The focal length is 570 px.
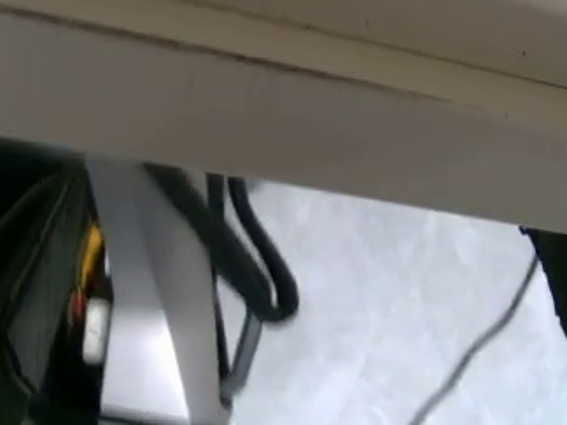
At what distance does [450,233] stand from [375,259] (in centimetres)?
10.3

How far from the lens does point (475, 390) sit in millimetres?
895

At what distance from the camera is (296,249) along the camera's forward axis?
2.420 feet

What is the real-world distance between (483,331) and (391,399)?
175 millimetres

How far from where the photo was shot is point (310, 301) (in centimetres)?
78.1

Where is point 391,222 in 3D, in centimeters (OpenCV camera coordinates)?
(13.5, 1.3, 73.3)

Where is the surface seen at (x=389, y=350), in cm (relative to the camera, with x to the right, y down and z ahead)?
(15.1, 19.9, 83.5)

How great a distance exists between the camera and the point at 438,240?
29.64 inches

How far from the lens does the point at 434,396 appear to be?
2.925 feet

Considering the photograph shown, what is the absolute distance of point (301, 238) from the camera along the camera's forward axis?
28.60 inches

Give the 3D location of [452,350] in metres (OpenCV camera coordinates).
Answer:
(0.245, 0.201, 0.848)

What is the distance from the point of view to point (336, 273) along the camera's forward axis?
2.494ft

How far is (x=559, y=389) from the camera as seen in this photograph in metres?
0.915

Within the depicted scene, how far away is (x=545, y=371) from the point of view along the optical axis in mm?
893

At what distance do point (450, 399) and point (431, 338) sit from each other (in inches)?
5.29
